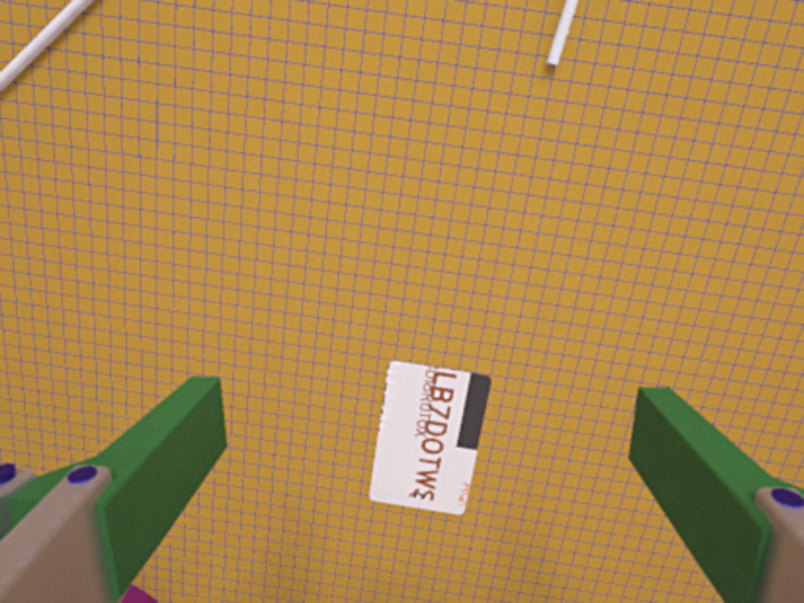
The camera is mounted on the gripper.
required lateral move for pixel (27,451) - left
lateral correction for pixel (621,14) - 0.080 metres to the right
side offset from the gripper to pixel (467,398) - 0.022 metres to the right
up/down move to align with the card at (429,437) (tool frame) - 0.079 metres down
the card at (429,437) axial distance ahead of gripper - 0.123 metres
pixel (27,451) forward offset from the jaw tips along the gripper's pointing direction - 0.126 metres
